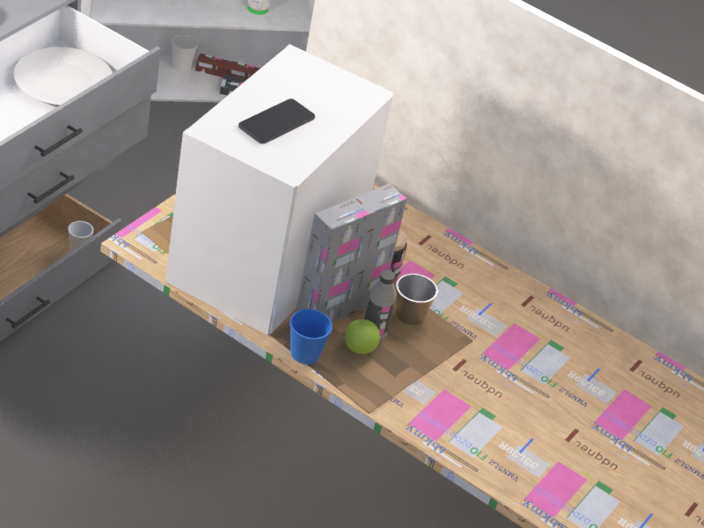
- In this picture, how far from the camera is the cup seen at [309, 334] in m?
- 3.39 metres
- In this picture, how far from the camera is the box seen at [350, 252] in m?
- 3.34 metres
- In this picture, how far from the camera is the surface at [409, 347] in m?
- 3.45 metres
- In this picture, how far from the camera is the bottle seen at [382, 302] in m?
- 3.37 metres
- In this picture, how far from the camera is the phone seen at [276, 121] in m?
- 3.27 metres
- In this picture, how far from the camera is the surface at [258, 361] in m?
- 4.28 metres
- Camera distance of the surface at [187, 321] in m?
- 4.35 metres
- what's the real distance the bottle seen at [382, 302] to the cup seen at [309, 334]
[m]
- 0.17 metres
